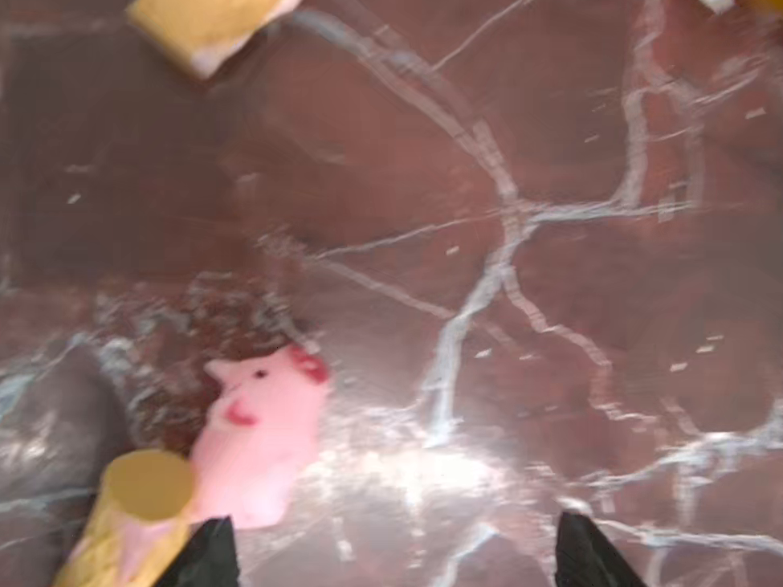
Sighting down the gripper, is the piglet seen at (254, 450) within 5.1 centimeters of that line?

yes

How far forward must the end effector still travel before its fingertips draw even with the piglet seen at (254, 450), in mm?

~36 millimeters

